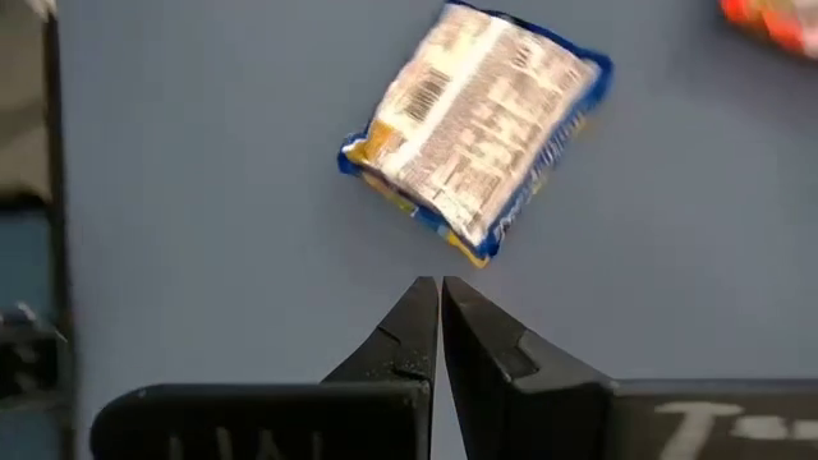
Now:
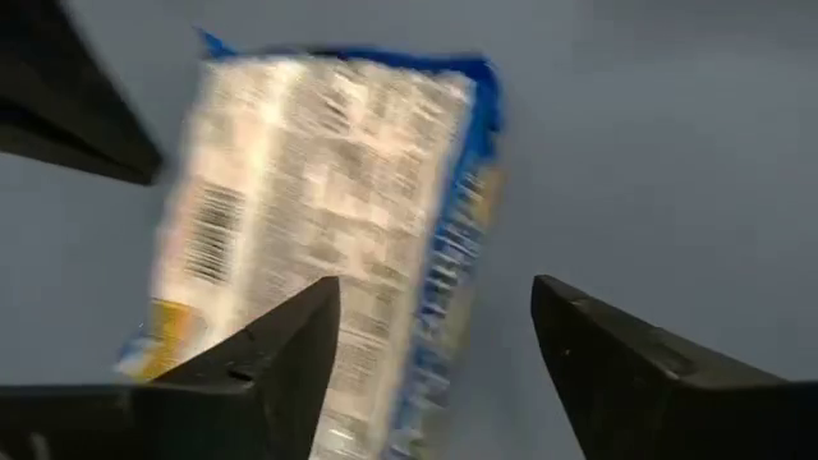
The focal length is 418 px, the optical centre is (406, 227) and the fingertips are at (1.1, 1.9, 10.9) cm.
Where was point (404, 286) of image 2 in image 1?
[528, 153]
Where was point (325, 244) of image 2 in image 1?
[492, 121]
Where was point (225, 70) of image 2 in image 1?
[464, 13]
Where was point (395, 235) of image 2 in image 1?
[533, 128]
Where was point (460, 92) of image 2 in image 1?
[592, 70]
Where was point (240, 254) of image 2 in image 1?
[439, 110]
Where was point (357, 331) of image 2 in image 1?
[493, 167]
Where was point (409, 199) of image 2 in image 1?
[546, 113]
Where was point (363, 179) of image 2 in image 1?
[525, 95]
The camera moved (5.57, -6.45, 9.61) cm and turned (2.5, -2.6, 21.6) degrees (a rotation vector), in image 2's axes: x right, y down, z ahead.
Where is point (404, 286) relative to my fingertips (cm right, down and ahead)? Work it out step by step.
Match in image 1: (528, 153)
Lens distortion: small
Corrected for the turn = (528, 153) rotated by (-2.5, 2.6, -21.6) degrees = (514, 127)
Shift in y = 127 - 286 = -159 px
Pixels from centre = 127 - 227 = -100 px
Depth = (focal length * move down - pixels from centre * move ahead) / shift = (418 * (-6.45) - (-100) * 9.61) / (-159) = (-2696.1 - (-961)) / (-159) = -1735.1 / (-159) = 10.9 cm
Right of the camera = (x - centre x) * depth / focal length = (404 - 406) * 10.9 / 418 = -0.1 cm
Down from the camera = (y - centre y) * depth / focal length = (286 - 227) * 10.9 / 418 = 1.5 cm
From the fingertips = (right, down, depth) - fingertips = (-0.1, 1.5, 10.9) - (1.1, 1.9, 10.9) = (-1.2, -0.4, 0.0) cm
Would the fingertips close on that exact spot? yes
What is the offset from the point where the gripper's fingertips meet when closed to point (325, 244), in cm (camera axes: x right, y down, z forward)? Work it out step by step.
Match in image 1: (492, 121)
Lens distortion: small
Corrected for the turn = (492, 121) rotated by (-2.5, 2.6, -21.6) degrees = (469, 111)
Shift in x = 469 - 325 = 144 px
Pixels from centre = 469 - 406 = 63 px
Depth = (focal length * move right - pixels from centre * move ahead) / shift = (418 * 5.57 - 63 * 9.61) / 144 = (2328.26 - 605.43) / 144 = 1722.83 / 144 = 12.0 cm
Right of the camera = (x - centre x) * depth / focal length = (325 - 406) * 12.0 / 418 = -2.3 cm
Down from the camera = (y - centre y) * depth / focal length = (244 - 227) * 12.0 / 418 = 0.5 cm
From the fingertips = (right, down, depth) - fingertips = (-2.3, 0.5, 12.0) - (1.1, 1.9, 10.9) = (-3.4, -1.4, 1.1) cm
Would the fingertips close on that exact spot? maybe
